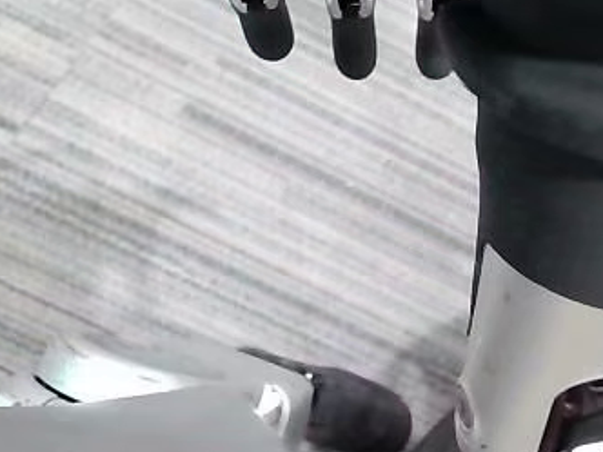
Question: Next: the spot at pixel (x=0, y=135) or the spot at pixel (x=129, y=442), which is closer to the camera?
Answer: The spot at pixel (x=129, y=442).

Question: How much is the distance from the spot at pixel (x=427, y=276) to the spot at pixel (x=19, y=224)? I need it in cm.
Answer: About 40.6 cm.

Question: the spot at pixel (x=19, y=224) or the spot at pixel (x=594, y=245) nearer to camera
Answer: The spot at pixel (x=594, y=245).

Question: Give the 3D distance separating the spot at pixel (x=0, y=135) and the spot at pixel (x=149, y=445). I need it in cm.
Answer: About 52.8 cm.

